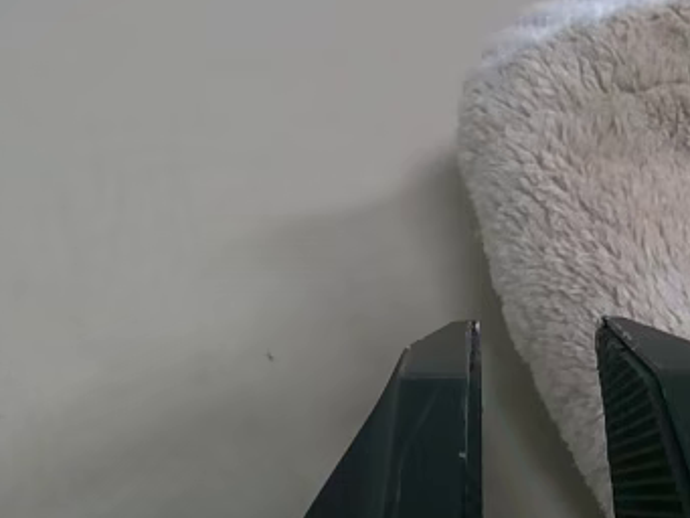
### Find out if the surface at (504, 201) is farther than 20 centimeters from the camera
nope

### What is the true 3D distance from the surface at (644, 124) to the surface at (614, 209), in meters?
0.02 meters

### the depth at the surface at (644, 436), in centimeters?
7 centimeters

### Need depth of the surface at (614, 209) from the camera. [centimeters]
12 centimeters

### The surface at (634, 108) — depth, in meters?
0.12 meters

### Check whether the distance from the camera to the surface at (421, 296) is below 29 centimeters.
yep

